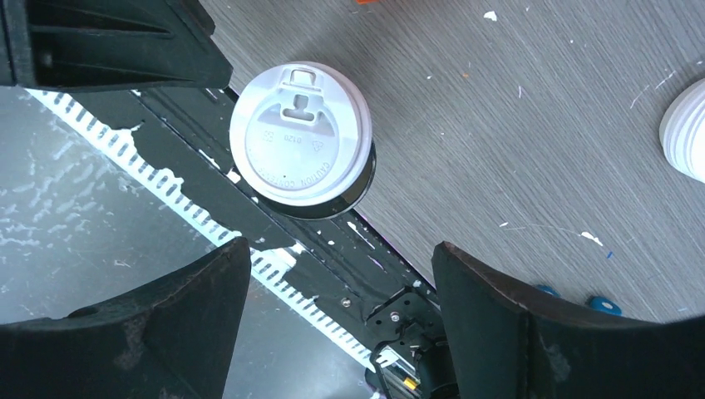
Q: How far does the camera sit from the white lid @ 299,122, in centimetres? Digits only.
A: 22
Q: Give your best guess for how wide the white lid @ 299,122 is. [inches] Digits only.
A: 3
